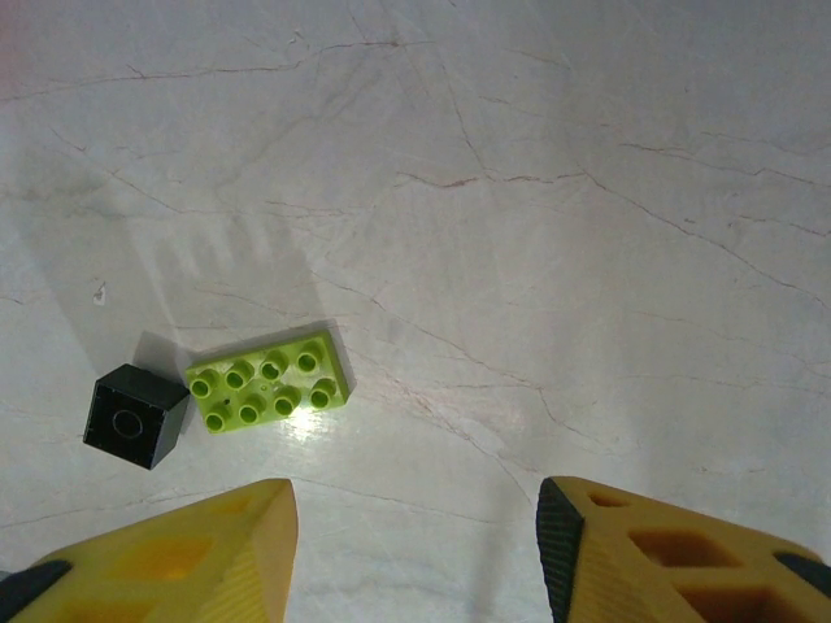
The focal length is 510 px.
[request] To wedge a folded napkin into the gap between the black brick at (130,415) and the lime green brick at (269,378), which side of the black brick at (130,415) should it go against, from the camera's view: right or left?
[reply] Right
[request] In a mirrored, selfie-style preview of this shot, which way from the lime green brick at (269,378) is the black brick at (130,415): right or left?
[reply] Right
